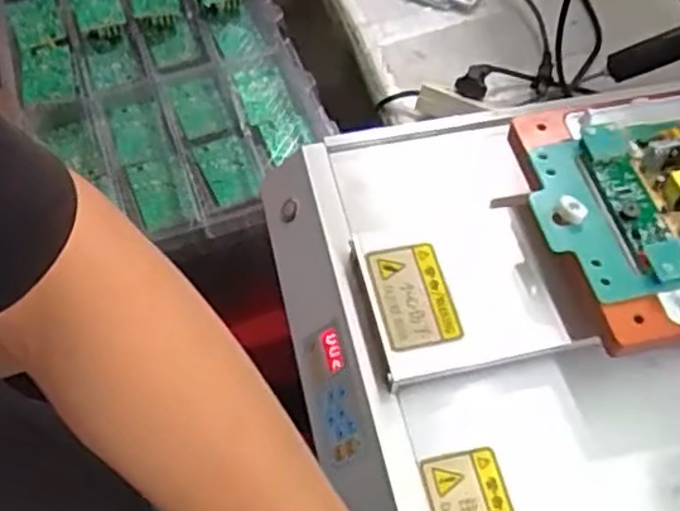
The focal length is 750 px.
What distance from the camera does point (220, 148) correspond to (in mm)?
907

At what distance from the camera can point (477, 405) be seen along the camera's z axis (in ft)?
1.70

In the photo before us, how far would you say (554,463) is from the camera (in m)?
0.50

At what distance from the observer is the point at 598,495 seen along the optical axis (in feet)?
1.59

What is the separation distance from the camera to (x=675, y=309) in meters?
0.48

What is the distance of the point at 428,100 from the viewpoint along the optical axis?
80.3cm

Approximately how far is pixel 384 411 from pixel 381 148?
23.0 centimetres

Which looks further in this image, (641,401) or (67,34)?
(67,34)

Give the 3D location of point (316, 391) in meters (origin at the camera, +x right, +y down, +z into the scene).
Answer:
(-0.018, 0.099, 0.552)

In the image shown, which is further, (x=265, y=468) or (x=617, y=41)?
(x=617, y=41)

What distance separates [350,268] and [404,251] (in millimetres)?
44

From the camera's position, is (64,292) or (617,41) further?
(617,41)

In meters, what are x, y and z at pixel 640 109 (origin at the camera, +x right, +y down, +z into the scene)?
(0.227, -0.111, 0.565)

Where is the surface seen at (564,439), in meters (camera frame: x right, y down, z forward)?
(0.150, 0.123, 0.505)

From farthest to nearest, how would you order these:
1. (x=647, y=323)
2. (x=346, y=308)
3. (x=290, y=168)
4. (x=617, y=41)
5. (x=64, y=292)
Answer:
(x=617, y=41) → (x=290, y=168) → (x=346, y=308) → (x=647, y=323) → (x=64, y=292)

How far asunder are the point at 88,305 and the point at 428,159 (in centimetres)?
37.9

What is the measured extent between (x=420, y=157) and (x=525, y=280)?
0.15 meters

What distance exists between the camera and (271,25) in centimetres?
103.0

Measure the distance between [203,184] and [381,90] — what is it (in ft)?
0.77

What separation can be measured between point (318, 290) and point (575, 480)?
0.23m

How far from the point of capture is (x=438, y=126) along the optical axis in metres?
0.65

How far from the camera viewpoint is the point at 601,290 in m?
0.49

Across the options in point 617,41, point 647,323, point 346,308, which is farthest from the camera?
point 617,41
